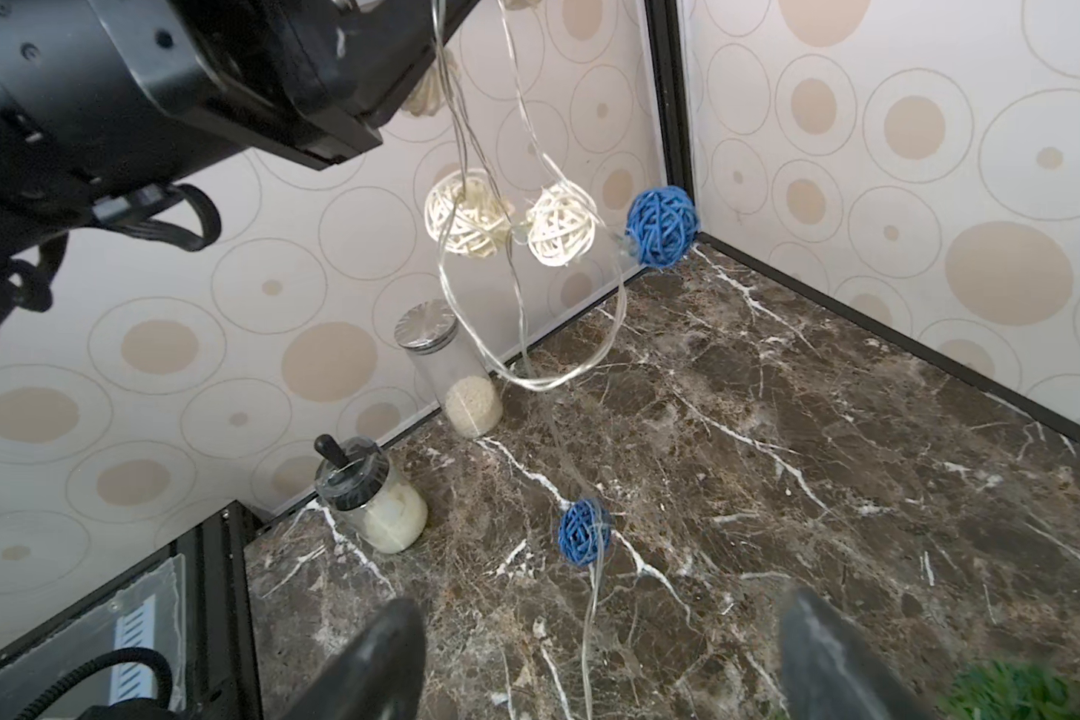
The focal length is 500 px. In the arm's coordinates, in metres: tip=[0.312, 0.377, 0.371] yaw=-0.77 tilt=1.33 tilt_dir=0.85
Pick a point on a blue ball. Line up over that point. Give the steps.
Blue ball: at (586, 517)
Spot straight below the gripper: below the picture
Error right in the picture ≈ -0.085 m
Error up in the picture ≈ 0.221 m
Picture right, in the arm's axes = (cos(yaw), sin(yaw)) = (cos(-0.77), sin(-0.77)) = (0.718, -0.696)
Picture up, in the arm's axes = (-sin(yaw), cos(yaw)) = (0.696, 0.718)
Move = error right × picture right + error up × picture up = -0.085 × (0.718, -0.696) + 0.221 × (0.696, 0.718) = (0.093, 0.218) m
Goal = tip + move = (0.312, 0.377) + (0.093, 0.218) = (0.405, 0.595) m
Length of the move = √(0.093² + 0.218²) = 0.237 m
Lined up before moving (within 0.02 m)? 0.237 ≥ 0.02, so no
